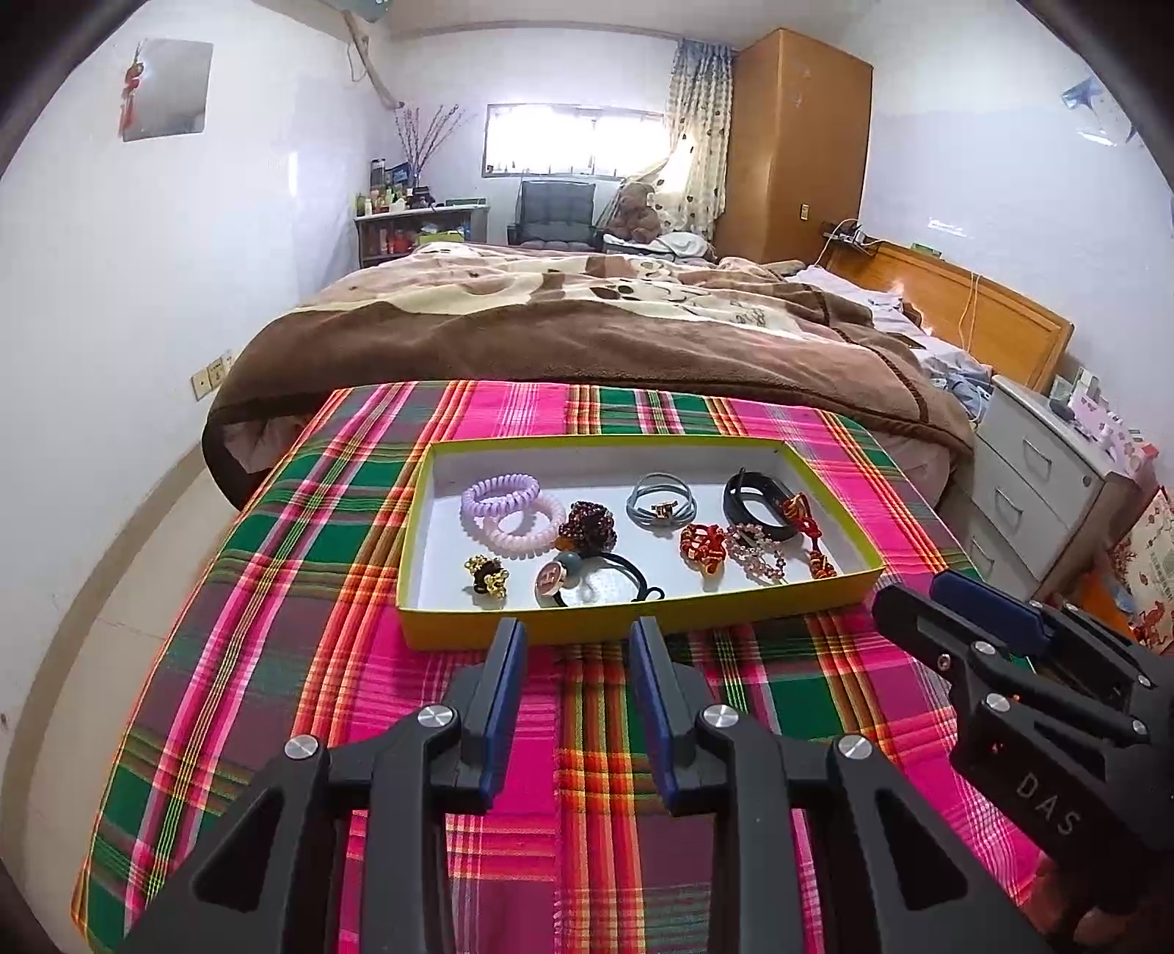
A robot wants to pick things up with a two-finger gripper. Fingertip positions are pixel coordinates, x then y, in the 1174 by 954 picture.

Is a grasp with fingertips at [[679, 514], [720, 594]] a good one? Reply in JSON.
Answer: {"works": false, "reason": "blocked"}

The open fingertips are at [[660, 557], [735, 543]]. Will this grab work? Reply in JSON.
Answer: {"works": true}

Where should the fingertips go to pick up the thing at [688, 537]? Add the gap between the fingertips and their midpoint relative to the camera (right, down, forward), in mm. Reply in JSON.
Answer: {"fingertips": [[656, 566], [740, 539]], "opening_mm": 67, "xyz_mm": [74, 24, 273]}

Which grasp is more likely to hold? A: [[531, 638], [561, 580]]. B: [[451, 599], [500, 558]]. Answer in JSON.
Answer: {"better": "B", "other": "misses"}

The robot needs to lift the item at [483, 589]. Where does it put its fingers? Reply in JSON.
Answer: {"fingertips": [[463, 607], [510, 564]]}

